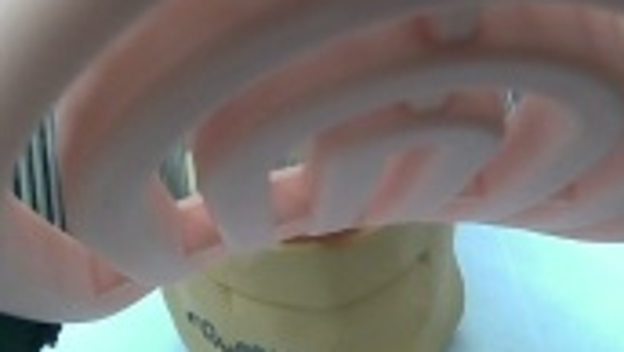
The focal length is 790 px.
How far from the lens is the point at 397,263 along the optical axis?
0.578ft

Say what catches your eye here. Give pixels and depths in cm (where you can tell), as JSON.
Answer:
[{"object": "holder", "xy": [324, 328], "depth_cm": 18.1}, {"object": "brush", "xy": [444, 1]}]

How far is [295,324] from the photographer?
18.2cm

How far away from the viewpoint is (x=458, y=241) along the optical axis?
262 mm

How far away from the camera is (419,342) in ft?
0.66

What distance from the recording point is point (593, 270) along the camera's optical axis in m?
0.24

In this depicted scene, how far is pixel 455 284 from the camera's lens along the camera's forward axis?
0.694 feet

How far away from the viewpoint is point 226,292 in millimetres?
187

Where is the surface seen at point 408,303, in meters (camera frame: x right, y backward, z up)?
(0.022, -0.187, -0.029)

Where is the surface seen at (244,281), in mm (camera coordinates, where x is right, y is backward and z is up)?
(-15, -179, -23)

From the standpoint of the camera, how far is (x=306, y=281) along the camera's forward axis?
17.1 centimetres
